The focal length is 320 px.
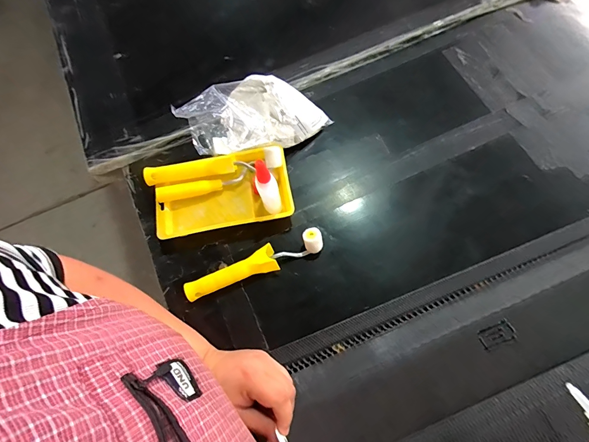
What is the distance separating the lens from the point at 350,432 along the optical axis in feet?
1.226

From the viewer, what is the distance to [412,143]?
0.522 metres

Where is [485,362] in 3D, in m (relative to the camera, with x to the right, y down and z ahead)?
(0.233, 0.171, 0.392)

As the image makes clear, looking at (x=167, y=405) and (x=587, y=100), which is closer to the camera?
(x=167, y=405)

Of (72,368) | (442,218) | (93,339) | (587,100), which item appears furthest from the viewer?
(587,100)

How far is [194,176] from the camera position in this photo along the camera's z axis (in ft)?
1.579

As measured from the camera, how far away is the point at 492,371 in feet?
1.272

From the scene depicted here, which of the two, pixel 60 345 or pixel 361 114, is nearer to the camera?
pixel 60 345

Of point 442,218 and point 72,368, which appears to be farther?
point 442,218

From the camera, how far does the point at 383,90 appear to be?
1.817 feet

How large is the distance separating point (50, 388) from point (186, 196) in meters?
0.322

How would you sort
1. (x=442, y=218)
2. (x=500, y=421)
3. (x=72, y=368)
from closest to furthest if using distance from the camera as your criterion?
(x=72, y=368) → (x=500, y=421) → (x=442, y=218)

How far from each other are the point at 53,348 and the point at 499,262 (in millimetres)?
501

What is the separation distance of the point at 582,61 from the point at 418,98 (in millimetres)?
304

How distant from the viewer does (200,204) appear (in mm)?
493

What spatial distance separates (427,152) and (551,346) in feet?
1.008

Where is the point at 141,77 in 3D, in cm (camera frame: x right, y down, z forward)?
(-33.5, -31.4, 70.6)

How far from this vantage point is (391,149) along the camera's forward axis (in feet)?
1.708

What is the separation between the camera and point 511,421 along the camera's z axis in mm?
363

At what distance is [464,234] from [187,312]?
16.32 inches

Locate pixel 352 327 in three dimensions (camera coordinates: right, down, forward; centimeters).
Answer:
(7.8, 14.1, 42.8)

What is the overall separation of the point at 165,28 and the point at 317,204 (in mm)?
512

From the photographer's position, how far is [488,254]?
45.3cm
